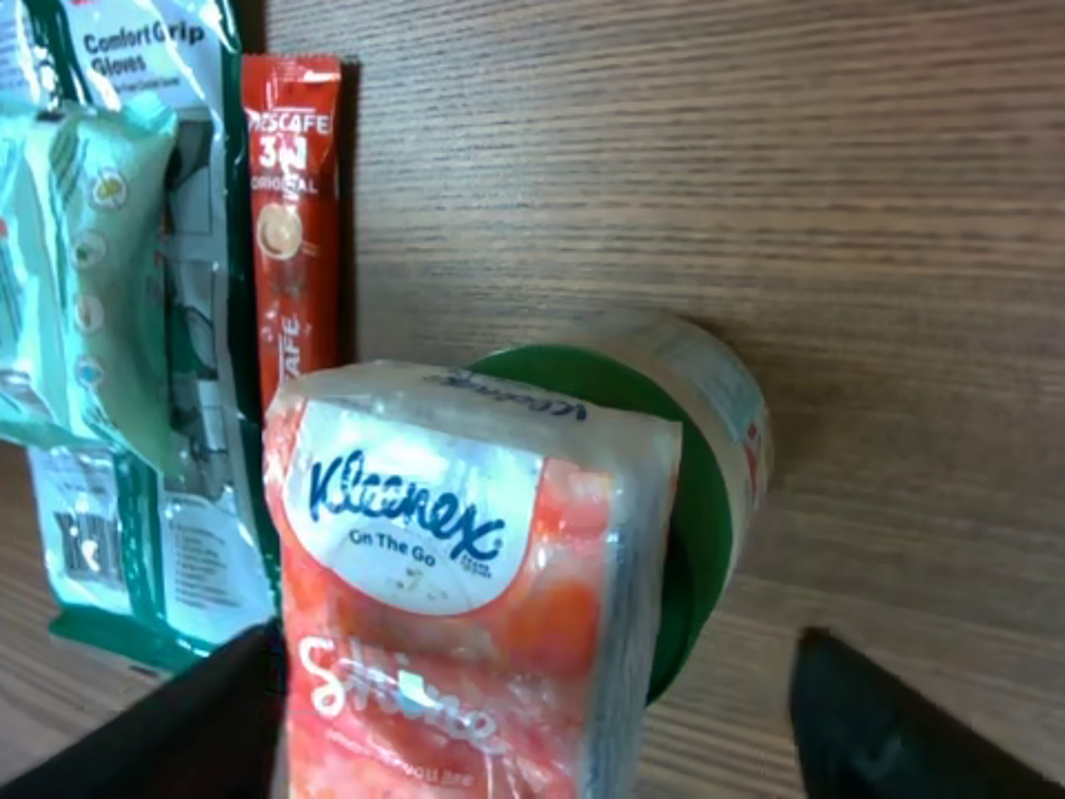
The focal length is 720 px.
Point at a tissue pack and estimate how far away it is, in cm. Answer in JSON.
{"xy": [469, 600], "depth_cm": 8.8}
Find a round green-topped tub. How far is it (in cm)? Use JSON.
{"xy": [713, 447], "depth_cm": 12.5}
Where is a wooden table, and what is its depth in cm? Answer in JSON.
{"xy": [946, 223], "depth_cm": 15.3}
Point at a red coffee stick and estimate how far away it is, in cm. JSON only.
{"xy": [291, 203], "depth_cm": 21.4}
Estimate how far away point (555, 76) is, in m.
0.183
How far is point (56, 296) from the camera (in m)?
0.218
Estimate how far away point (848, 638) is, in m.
0.183
